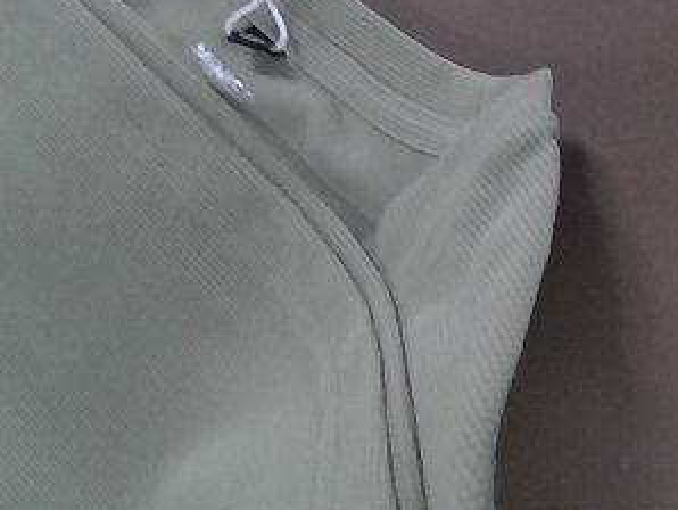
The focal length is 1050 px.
farther object (the surface at (37, 445) | the surface at (490, 137)): surface at (37, 445)
the surface at (533, 470) camera range (centimeters): 30
depth of the surface at (417, 249) (centimeters): 29
the surface at (96, 1) z distance from camera (centimeters): 33
the surface at (246, 46) camera range (centimeters): 32
range the surface at (37, 445) to the surface at (246, 46) (centimeters): 14
the surface at (96, 1)–the surface at (167, 267) distance (centimeters): 9
